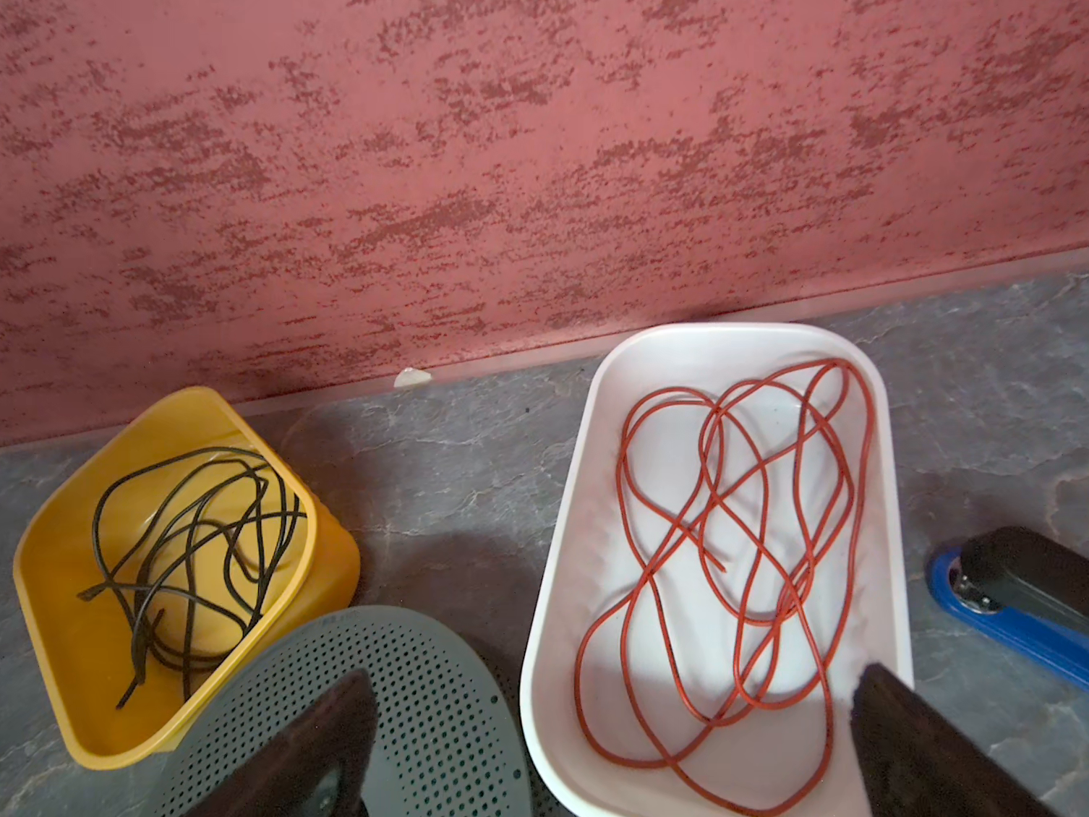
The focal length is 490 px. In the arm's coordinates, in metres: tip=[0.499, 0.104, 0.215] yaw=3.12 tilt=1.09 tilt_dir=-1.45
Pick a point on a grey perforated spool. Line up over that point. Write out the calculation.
Grey perforated spool: pixel (444, 797)
Where the gripper would land: (698, 751)
Gap right in the picture ≈ -0.105 m
Gap up in the picture ≈ -0.016 m
Picture right, in the arm's axes = (cos(yaw), sin(yaw)) = (cos(3.12), sin(3.12)) = (-1.000, 0.022)
Picture up, in the arm's axes = (-sin(yaw), cos(yaw)) = (-0.022, -1.000)
Move = gap right * picture right + gap up * picture up = -0.105 * (-1.000, 0.022) + (-0.016) * (-0.022, -1.000) = (0.105, 0.014) m
Goal = tip + move = (0.499, 0.104) + (0.105, 0.014) = (0.604, 0.118) m
Distance to move = sqrt(0.105^2 + 0.014^2) = 0.106 m
Lined up before moving (within 0.02 m)? 0.106 >= 0.02, so no
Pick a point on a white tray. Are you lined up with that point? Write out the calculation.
White tray: pixel (753, 763)
Where the gripper would land: (698, 751)
Gap right in the picture ≈ 0.026 m
Gap up in the picture ≈ -0.005 m
Picture right, in the arm's axes = (cos(yaw), sin(yaw)) = (cos(3.12), sin(3.12)) = (-1.000, 0.022)
Picture up, in the arm's axes = (-sin(yaw), cos(yaw)) = (-0.022, -1.000)
Move = gap right * picture right + gap up * picture up = 0.026 * (-1.000, 0.022) + (-0.005) * (-0.022, -1.000) = (-0.026, 0.006) m
Goal = tip + move = (0.499, 0.104) + (-0.026, 0.006) = (0.473, 0.110) m
Distance to move = sqrt((-0.026)^2 + 0.006^2) = 0.027 m
Lined up (within 0.02 m)? 0.027 >= 0.02, so no
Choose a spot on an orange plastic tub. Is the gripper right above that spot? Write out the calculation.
Orange plastic tub: pixel (77, 630)
Where the gripper would land: (698, 751)
Gap right in the picture ≈ -0.401 m
Gap up in the picture ≈ 0.067 m
Picture right, in the arm's axes = (cos(yaw), sin(yaw)) = (cos(3.12), sin(3.12)) = (-1.000, 0.022)
Picture up, in the arm's axes = (-sin(yaw), cos(yaw)) = (-0.022, -1.000)
Move = gap right * picture right + gap up * picture up = -0.401 * (-1.000, 0.022) + 0.067 * (-0.022, -1.000) = (0.400, -0.076) m
Goal = tip + move = (0.499, 0.104) + (0.400, -0.076) = (0.899, 0.028) m
Distance to move = sqrt(0.400^2 + (-0.076)^2) = 0.407 m
Lined up (within 0.02 m)? 0.407 >= 0.02, so no
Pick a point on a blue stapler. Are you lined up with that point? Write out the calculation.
Blue stapler: pixel (1056, 606)
Where the gripper would land: (698, 751)
Gap right in the picture ≈ 0.157 m
Gap up in the picture ≈ 0.043 m
Picture right, in the arm's axes = (cos(yaw), sin(yaw)) = (cos(3.12), sin(3.12)) = (-1.000, 0.022)
Picture up, in the arm's axes = (-sin(yaw), cos(yaw)) = (-0.022, -1.000)
Move = gap right * picture right + gap up * picture up = 0.157 * (-1.000, 0.022) + 0.043 * (-0.022, -1.000) = (-0.158, -0.040) m
Goal = tip + move = (0.499, 0.104) + (-0.158, -0.040) = (0.341, 0.064) m
Distance to move = sqrt((-0.158)^2 + (-0.040)^2) = 0.163 m
Lined up (within 0.02 m)? 0.163 >= 0.02, so no
